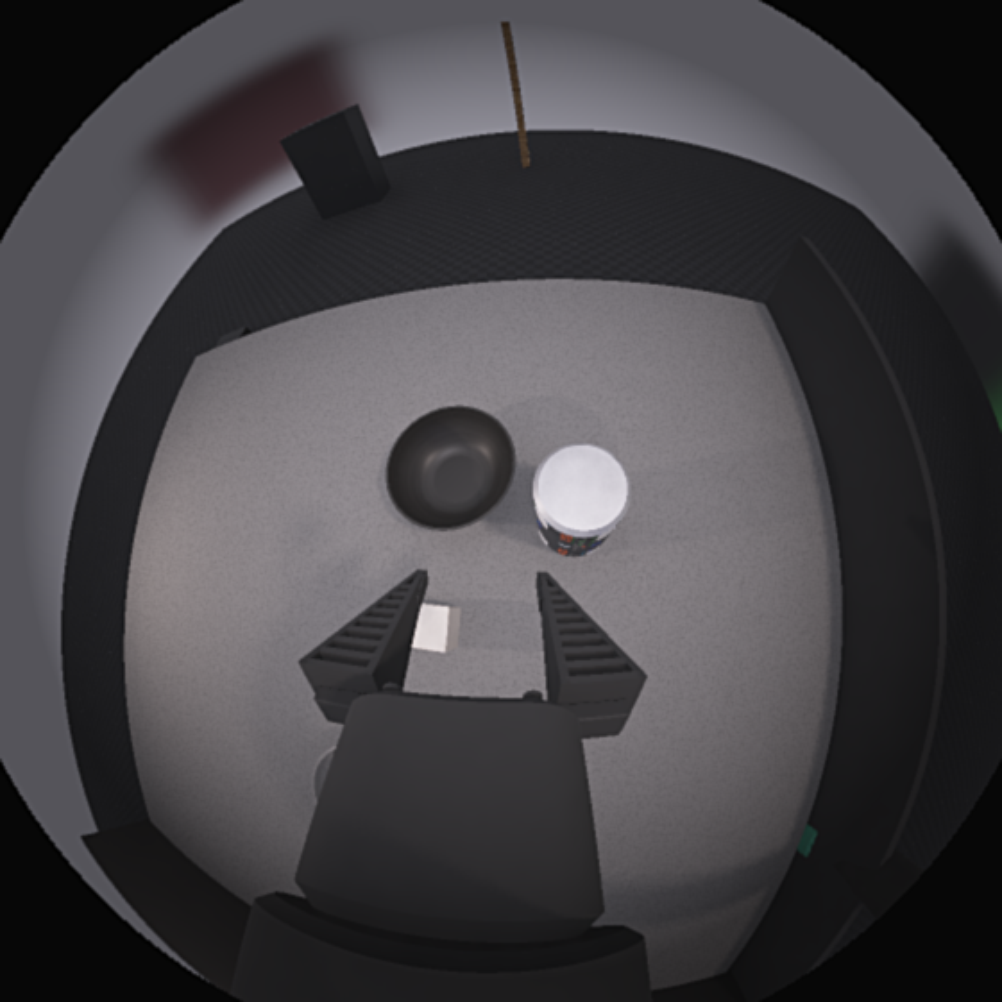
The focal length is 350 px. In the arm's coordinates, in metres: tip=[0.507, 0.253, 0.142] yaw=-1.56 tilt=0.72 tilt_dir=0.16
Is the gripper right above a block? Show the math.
Block: pixel (437, 627)
Going straight down, the gripper lands at: (519, 594)
Gap right in the image ~ -0.069 m
Gap up in the image ~ -0.033 m
Image right, in the arm's axes = (cos(yaw), sin(yaw)) = (cos(-1.56), sin(-1.56)) = (0.011, -1.000)
Image up, in the arm's axes = (-sin(yaw), cos(yaw)) = (1.000, 0.011)
Move = gap right * image right + gap up * image up = -0.069 * (0.011, -1.000) + (-0.033) * (1.000, 0.011) = (-0.034, 0.069) m
Target = tip + move = (0.507, 0.253) + (-0.034, 0.069) = (0.473, 0.322) m
Length of the move = sqrt((-0.034)**2 + 0.069**2) = 0.077 m
Lined up (within 0.02 m)? 0.077 >= 0.02, so no
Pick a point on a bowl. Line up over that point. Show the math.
Bowl: pixel (450, 467)
Going straight down, the gripper lands at: (519, 594)
Gap right in the image ~ -0.078 m
Gap up in the image ~ 0.136 m
Image right, in the arm's axes = (cos(yaw), sin(yaw)) = (cos(-1.56), sin(-1.56)) = (0.011, -1.000)
Image up, in the arm's axes = (-sin(yaw), cos(yaw)) = (1.000, 0.011)
Move = gap right * image right + gap up * image up = -0.078 * (0.011, -1.000) + 0.136 * (1.000, 0.011) = (0.135, 0.079) m
Target = tip + move = (0.507, 0.253) + (0.135, 0.079) = (0.642, 0.332) m
Length of the move = sqrt(0.135**2 + 0.079**2) = 0.156 m
Lined up already (within 0.02 m)? 0.156 >= 0.02, so no
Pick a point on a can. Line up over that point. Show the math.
Can: pixel (580, 498)
Going straight down, the gripper lands at: (519, 594)
Gap right in the image ~ 0.053 m
Gap up in the image ~ 0.063 m
Image right, in the arm's axes = (cos(yaw), sin(yaw)) = (cos(-1.56), sin(-1.56)) = (0.011, -1.000)
Image up, in the arm's axes = (-sin(yaw), cos(yaw)) = (1.000, 0.011)
Move = gap right * image right + gap up * image up = 0.053 * (0.011, -1.000) + 0.063 * (1.000, 0.011) = (0.064, -0.052) m
Target = tip + move = (0.507, 0.253) + (0.064, -0.052) = (0.571, 0.201) m
Length of the move = sqrt(0.064**2 + (-0.052)**2) = 0.082 m
Lined up already (within 0.02 m)? 0.082 >= 0.02, so no
